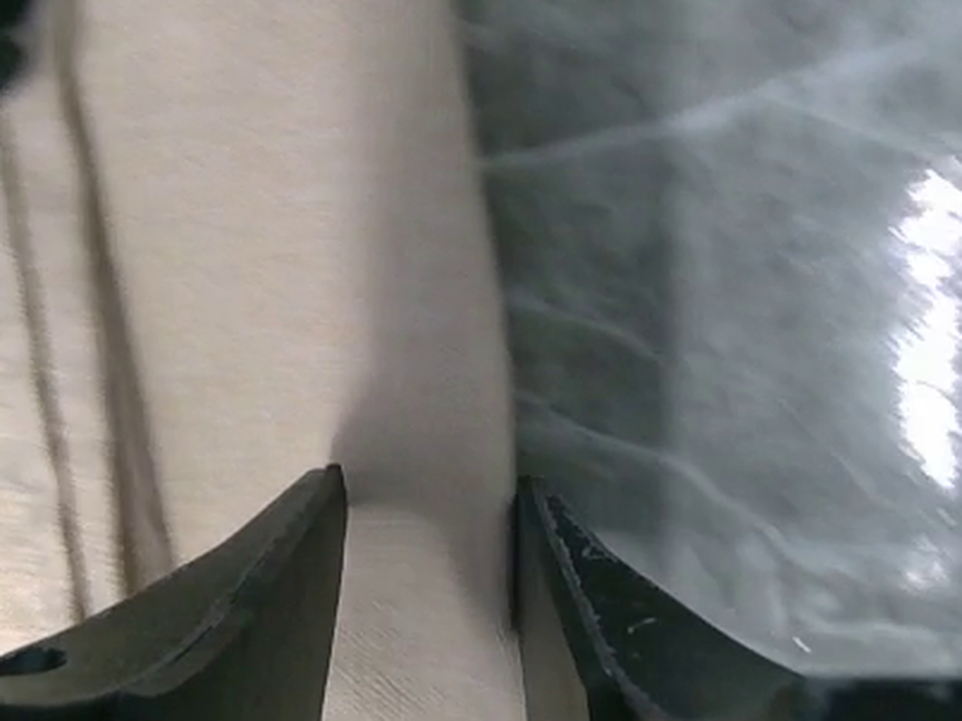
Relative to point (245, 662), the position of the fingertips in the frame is higher.
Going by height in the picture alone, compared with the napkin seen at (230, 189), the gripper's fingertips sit lower.
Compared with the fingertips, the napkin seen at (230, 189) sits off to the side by 30 mm to the left.
